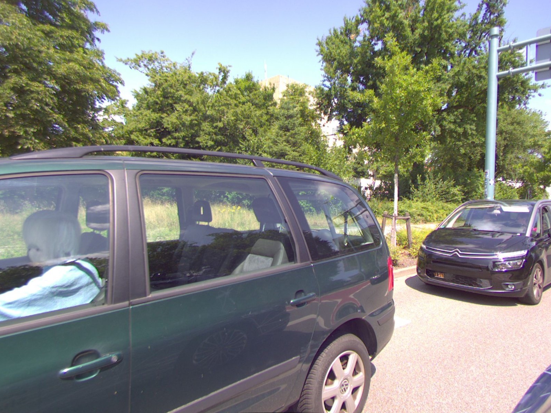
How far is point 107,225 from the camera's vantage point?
227 cm

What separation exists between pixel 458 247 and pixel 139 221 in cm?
521

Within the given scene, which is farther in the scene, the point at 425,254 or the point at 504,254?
the point at 425,254

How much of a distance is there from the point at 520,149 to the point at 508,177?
781 centimetres

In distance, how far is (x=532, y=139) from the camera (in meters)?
34.2

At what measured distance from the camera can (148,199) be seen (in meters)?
1.69

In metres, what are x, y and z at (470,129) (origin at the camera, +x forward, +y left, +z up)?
(22.54, -12.98, 4.92)

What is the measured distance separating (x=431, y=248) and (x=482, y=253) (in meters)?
0.85

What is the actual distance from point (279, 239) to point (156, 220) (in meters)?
2.11

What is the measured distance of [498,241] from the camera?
206 inches

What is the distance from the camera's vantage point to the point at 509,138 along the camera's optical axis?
103 ft

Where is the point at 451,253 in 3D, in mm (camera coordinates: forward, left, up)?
(5458, -2823, -728)

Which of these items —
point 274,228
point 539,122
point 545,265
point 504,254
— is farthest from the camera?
point 539,122

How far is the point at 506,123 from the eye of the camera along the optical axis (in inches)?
1243

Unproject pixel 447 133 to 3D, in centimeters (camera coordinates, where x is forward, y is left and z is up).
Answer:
(2687, -1358, 558)

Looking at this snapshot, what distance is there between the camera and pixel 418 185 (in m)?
25.4

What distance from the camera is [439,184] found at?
78.6 ft

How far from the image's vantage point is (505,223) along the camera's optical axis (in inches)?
308

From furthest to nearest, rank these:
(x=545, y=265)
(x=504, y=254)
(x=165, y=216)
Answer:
(x=545, y=265) → (x=504, y=254) → (x=165, y=216)

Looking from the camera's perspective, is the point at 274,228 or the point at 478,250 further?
the point at 478,250

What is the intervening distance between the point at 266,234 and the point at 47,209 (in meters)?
2.20

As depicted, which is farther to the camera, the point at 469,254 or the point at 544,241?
the point at 544,241

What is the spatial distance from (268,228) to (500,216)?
6468mm
